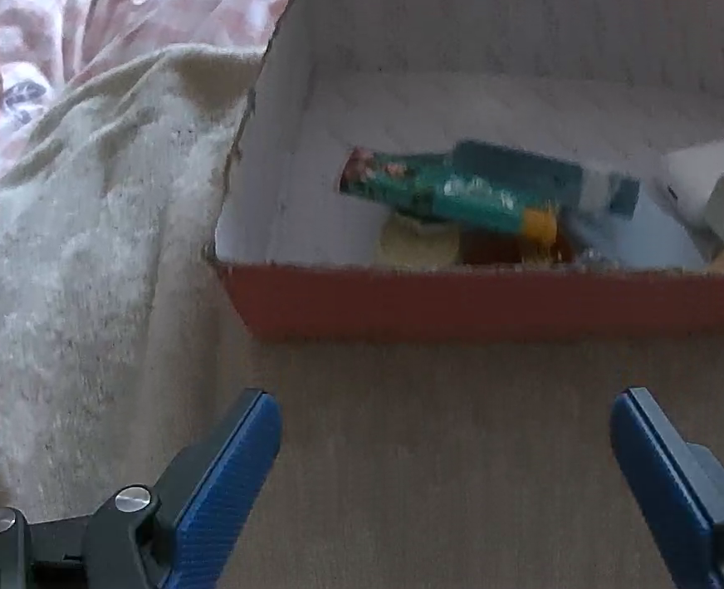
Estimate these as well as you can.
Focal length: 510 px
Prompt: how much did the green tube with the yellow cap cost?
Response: I can't tell what the tube cost from a photo.

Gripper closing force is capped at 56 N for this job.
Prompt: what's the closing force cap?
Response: 56 N.

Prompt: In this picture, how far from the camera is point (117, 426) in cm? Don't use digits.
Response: Sixteen centimetres

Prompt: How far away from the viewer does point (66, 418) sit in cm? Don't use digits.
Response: Sixteen centimetres

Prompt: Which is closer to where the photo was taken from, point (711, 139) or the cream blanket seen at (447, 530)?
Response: The cream blanket seen at (447, 530)

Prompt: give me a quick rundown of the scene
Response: An open cardboard box with a few small items inside sits ahead of the open gripper. There's crumpled fabric to the left of the box, and the surface in front of it is clear.

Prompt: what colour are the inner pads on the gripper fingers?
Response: The gripper's inner pads are blue.

